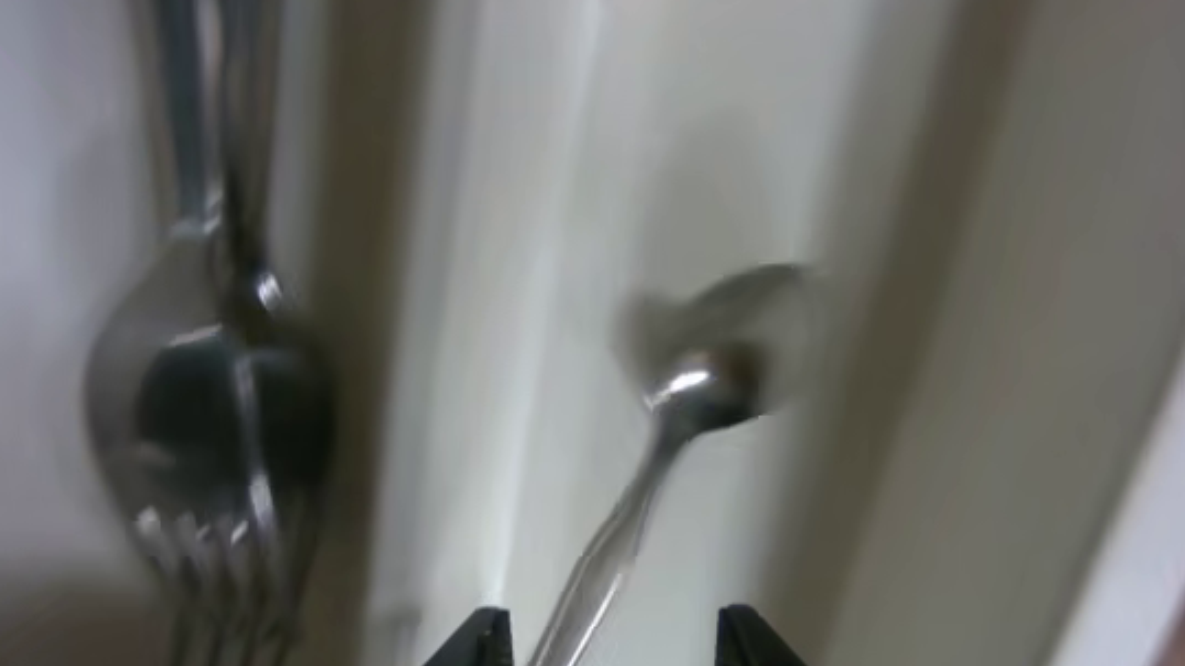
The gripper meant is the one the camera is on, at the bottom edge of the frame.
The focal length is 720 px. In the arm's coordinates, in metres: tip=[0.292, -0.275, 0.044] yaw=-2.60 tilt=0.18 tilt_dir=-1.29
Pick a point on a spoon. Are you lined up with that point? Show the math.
Spoon: at (673, 401)
Where the gripper would land: (604, 490)
Gap right in the image: about 0.013 m
Gap up in the image: about 0.018 m
Image right, in the arm's axes = (cos(yaw), sin(yaw)) = (cos(-2.60), sin(-2.60)) = (-0.857, -0.516)
Image up, in the arm's axes = (-sin(yaw), cos(yaw)) = (0.516, -0.857)
Move = gap right * image right + gap up * image up = 0.013 * (-0.857, -0.516) + 0.018 * (0.516, -0.857) = (-0.002, -0.022) m
Target = tip + move = (0.292, -0.275) + (-0.002, -0.022) = (0.290, -0.297) m
Length of the move = sqrt((-0.002)^2 + (-0.022)^2) = 0.022 m
Lined up (within 0.02 m)? 0.022 >= 0.02, so no
